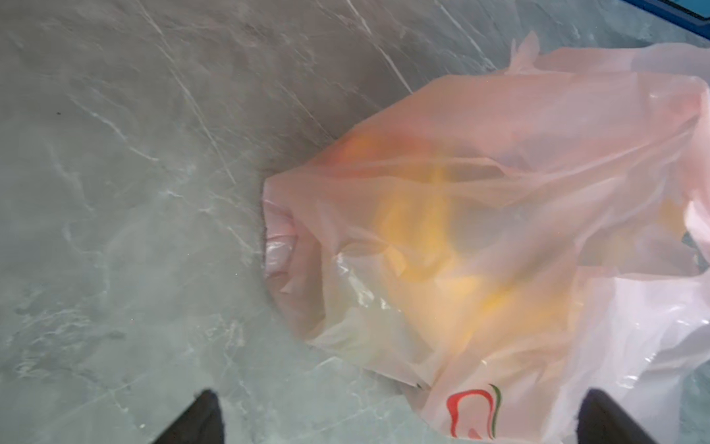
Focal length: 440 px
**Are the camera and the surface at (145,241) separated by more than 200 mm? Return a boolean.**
True

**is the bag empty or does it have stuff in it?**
it has stuff in it

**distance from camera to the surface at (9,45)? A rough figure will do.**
Around 382 mm

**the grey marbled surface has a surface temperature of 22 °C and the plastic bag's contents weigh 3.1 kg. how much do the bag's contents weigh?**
the bag's contents weigh 3.1 kg.

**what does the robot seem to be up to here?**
it looks like it's reaching toward a plastic bag with things in it, maybe to handle the bag or its contents.

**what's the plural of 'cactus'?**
cacti or cactuses

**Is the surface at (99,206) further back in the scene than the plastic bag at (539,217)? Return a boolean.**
True

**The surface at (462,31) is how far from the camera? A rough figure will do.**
Around 542 mm

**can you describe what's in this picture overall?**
a thin, pale pinkish-white plastic bag lies on a grey marbled surface, with blurry yellow and orange shapes showing through it. there's a bit of red and green print near the bottom of the bag, and a blue edge of something in the top right corner. two dark blurry gripper tips poke in at the bottom.

